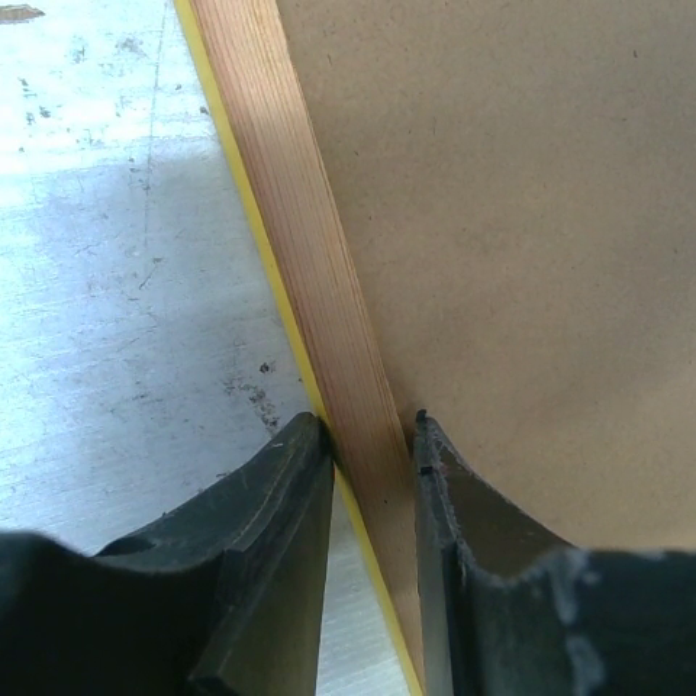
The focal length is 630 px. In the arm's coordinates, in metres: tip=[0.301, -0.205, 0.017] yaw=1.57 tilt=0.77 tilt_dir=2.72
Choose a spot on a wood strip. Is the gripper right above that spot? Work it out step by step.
Wood strip: pixel (328, 322)
Where the gripper would land: (369, 427)
Error right in the image: about -0.011 m
Error up in the image: about 0.026 m
Image right, in the arm's axes = (cos(yaw), sin(yaw)) = (cos(1.57), sin(1.57)) = (0.001, 1.000)
Image up, in the arm's axes = (-sin(yaw), cos(yaw)) = (-1.000, 0.001)
Move = error right * image right + error up * image up = -0.011 * (0.001, 1.000) + 0.026 * (-1.000, 0.001) = (-0.026, -0.011) m
Goal = tip + move = (0.301, -0.205) + (-0.026, -0.011) = (0.275, -0.216) m
Distance to move = sqrt((-0.026)^2 + (-0.011)^2) = 0.028 m
Lined up (within 0.02 m)? 0.028 >= 0.02, so no
